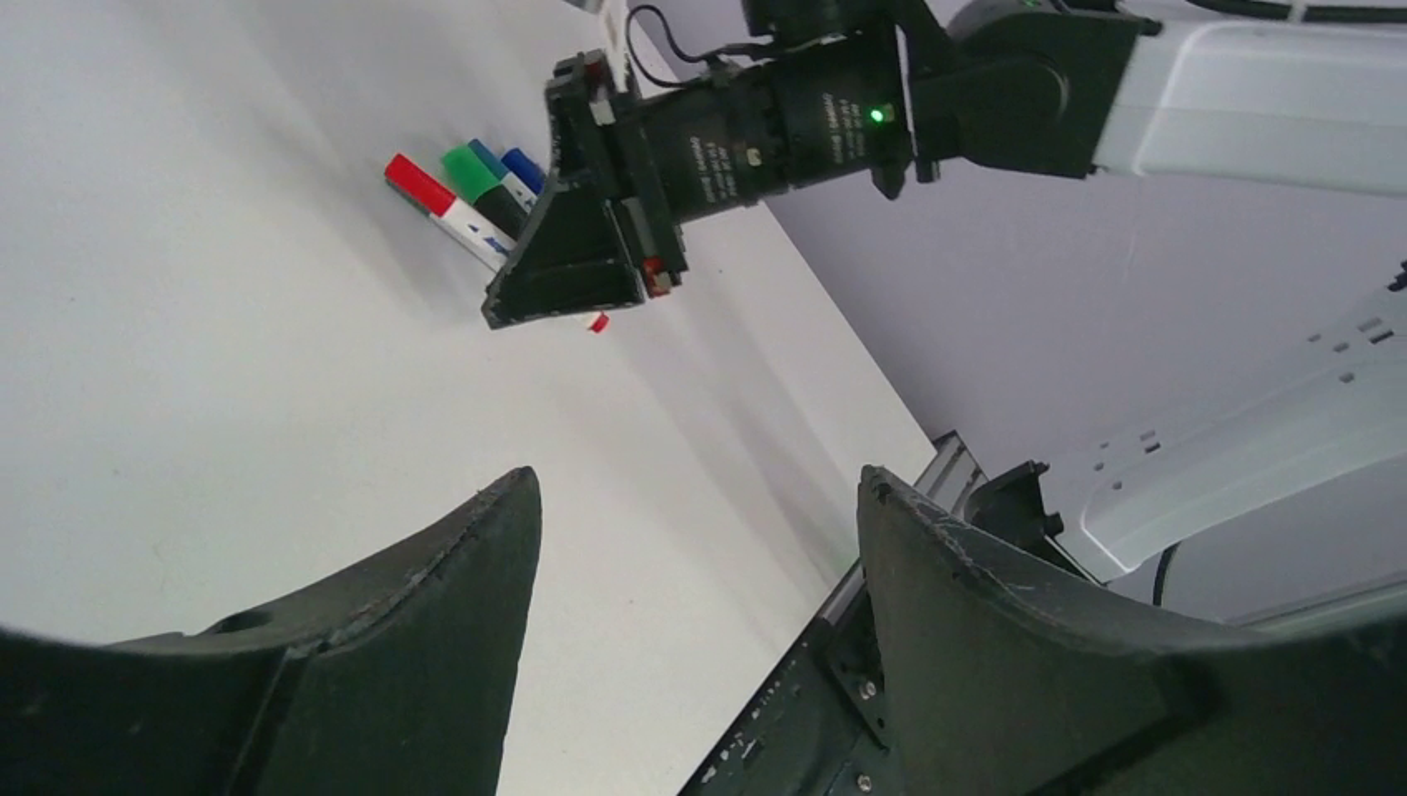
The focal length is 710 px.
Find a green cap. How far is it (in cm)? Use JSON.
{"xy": [472, 178], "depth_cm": 43.0}
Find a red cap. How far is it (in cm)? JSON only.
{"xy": [407, 178], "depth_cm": 39.1}
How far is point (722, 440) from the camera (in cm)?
48.9
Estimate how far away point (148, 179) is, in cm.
30.3
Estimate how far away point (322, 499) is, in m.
0.29
